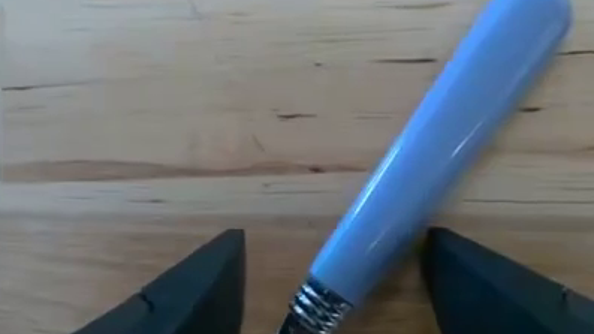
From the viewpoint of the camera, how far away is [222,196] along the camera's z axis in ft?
0.384

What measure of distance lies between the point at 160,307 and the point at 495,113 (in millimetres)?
80

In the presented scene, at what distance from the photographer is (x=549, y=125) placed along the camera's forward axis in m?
0.114

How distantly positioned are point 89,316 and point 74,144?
0.139 ft

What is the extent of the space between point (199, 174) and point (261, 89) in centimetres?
2.6

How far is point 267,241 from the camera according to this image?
0.380 ft

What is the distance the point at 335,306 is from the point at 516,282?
0.041m

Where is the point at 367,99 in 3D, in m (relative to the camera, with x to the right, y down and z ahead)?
(0.017, -0.016, 0.117)

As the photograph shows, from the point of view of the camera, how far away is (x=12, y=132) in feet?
0.399

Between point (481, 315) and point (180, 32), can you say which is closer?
point (481, 315)

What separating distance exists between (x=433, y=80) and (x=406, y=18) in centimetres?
1.6

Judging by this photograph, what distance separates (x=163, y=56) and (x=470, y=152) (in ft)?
0.252

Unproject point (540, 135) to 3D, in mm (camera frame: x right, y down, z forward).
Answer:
(57, -7, 114)

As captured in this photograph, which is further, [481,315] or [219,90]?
[219,90]

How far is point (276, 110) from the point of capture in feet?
0.387

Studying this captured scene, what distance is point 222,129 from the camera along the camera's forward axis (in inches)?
4.66

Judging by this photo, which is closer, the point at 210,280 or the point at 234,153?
the point at 210,280

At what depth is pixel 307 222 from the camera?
11.5 centimetres

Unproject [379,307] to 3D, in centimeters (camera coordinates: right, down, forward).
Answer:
(1.9, 3.3, 11.3)

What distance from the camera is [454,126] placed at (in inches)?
4.17

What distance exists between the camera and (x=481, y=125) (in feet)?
0.348
